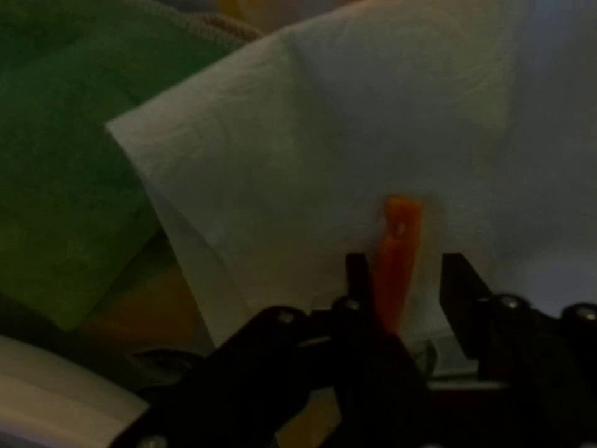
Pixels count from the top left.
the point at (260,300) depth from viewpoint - 166 mm
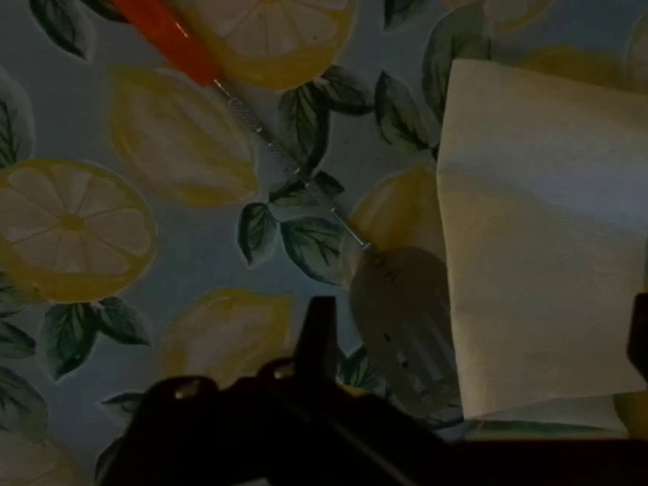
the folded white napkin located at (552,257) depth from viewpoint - 296 mm
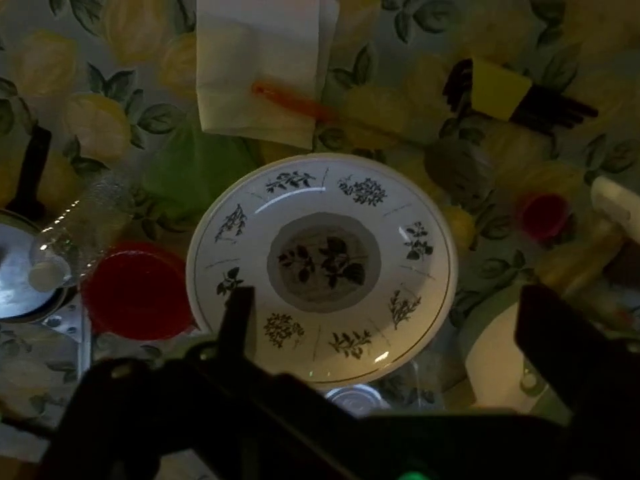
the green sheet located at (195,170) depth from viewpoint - 591 mm
